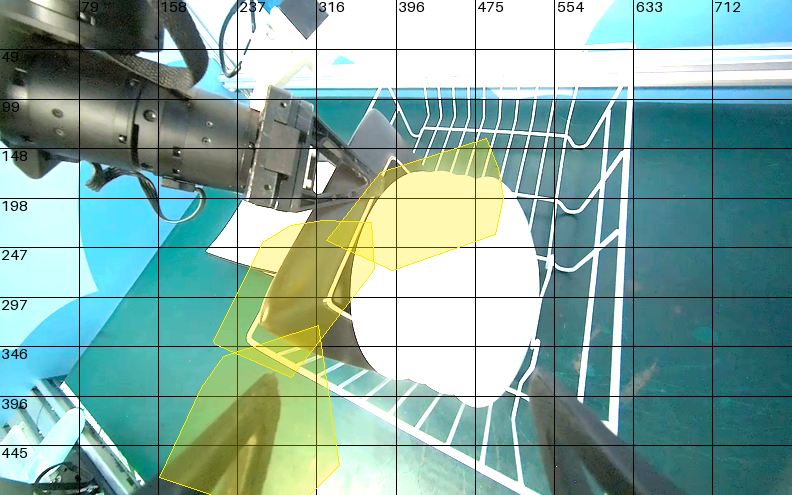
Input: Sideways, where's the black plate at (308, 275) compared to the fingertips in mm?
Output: Left 67 millimetres.
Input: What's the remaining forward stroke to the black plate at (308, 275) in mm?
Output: Approx. 115 millimetres.
